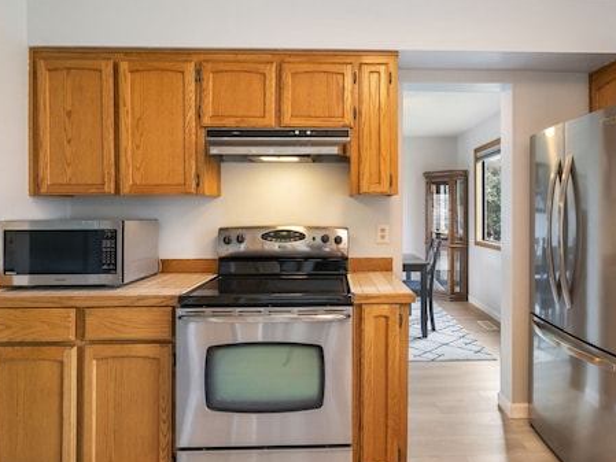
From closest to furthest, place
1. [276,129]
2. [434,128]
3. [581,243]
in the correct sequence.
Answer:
[581,243], [276,129], [434,128]

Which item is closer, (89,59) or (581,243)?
(581,243)

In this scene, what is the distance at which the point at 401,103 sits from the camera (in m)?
3.00

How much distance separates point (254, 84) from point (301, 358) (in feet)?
4.69

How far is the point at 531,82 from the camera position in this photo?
9.46 feet

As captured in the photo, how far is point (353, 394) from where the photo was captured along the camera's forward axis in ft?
7.39

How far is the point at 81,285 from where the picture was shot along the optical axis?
8.12 feet

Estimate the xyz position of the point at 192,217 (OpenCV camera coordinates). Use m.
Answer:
(-0.67, -0.08, 2.99)

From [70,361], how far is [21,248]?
0.60 m

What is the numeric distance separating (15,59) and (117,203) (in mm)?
874

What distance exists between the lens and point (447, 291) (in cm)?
706

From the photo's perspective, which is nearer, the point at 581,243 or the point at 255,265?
the point at 581,243

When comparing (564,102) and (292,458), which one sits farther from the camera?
(564,102)

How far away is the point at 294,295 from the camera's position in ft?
7.24

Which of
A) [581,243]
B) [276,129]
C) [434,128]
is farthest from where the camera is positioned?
[434,128]

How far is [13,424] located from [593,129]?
2.89 m

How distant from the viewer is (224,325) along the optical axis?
220 centimetres

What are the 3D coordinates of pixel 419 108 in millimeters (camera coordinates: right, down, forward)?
(1234, -1352, 5318)

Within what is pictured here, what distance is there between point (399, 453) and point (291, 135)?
164cm

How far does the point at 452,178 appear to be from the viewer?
698cm

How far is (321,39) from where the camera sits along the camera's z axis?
257 centimetres

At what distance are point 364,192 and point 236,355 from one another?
41.6 inches

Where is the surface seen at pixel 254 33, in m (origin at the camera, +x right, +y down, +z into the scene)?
(-0.28, -1.04, 2.60)
